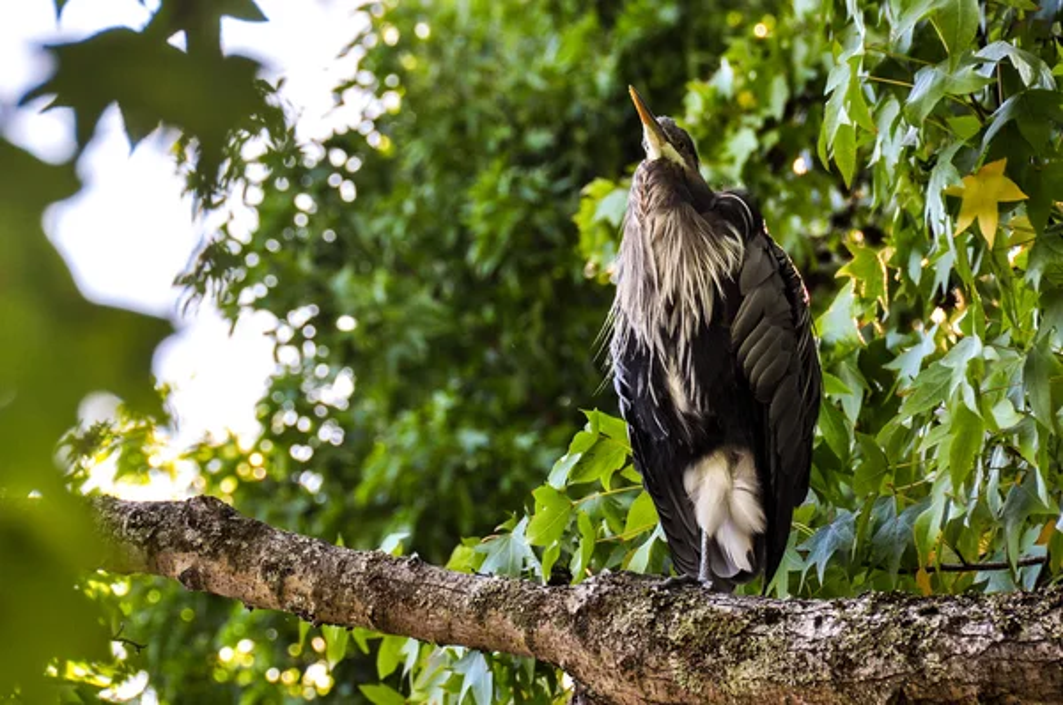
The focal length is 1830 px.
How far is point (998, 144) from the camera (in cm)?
229.7
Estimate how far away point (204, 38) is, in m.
1.275
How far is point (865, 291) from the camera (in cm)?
273.0
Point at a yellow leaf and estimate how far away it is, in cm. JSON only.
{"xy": [985, 199], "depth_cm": 224.6}
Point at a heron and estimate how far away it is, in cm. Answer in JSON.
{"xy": [713, 364], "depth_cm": 265.1}
